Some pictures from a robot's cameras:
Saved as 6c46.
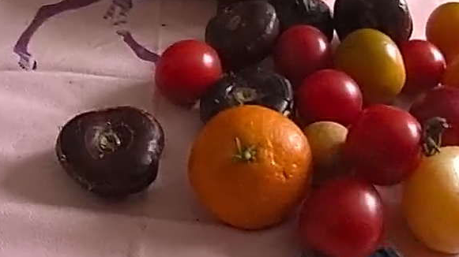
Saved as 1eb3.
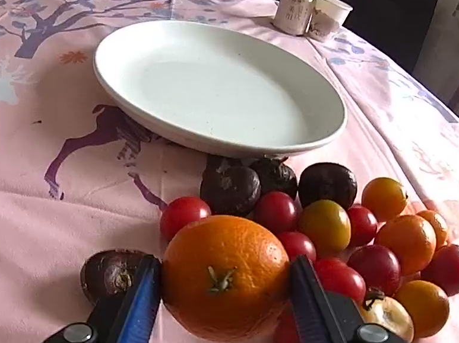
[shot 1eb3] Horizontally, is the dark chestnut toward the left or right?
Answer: right
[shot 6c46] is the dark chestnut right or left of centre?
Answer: left
